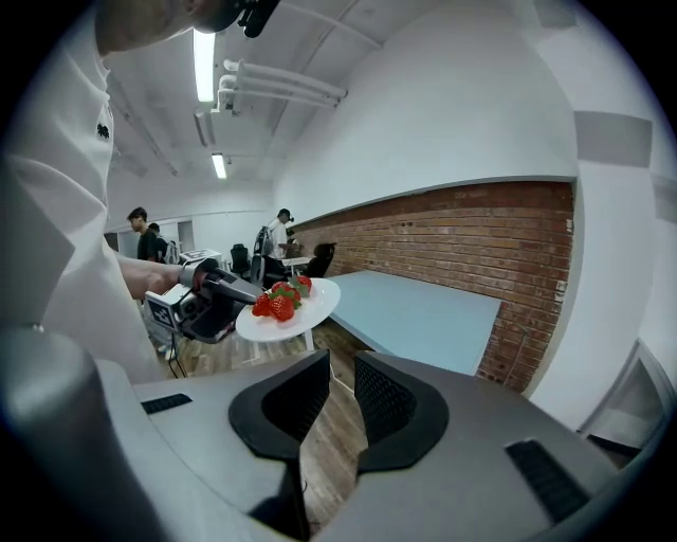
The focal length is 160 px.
The distance between the lens and pixel (198,239) is 366.9 cm.
The table at (423,312) sits 68.7 cm from the camera.
Relative to pixel (467,157), pixel (243,142) is further back by 176.1 cm.
The plate at (308,310) lies at roughly 19.4 cm from the camera.
The real-world distance between the table at (423,312) and the plate at (308,310) is approximately 66.9 cm.
